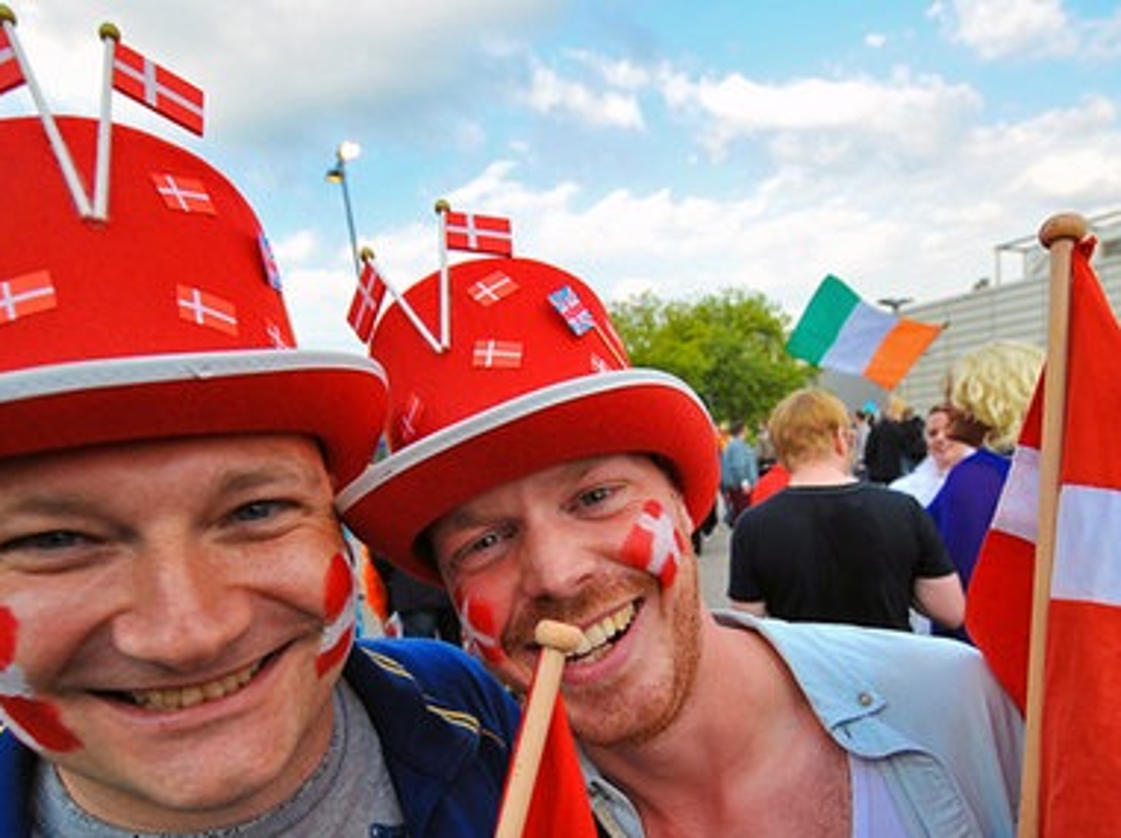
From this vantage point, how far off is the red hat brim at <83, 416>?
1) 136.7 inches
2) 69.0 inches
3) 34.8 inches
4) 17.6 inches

4

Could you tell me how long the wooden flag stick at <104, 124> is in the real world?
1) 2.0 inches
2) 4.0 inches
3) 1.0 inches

2

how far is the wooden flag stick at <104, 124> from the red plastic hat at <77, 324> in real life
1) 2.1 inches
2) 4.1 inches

2

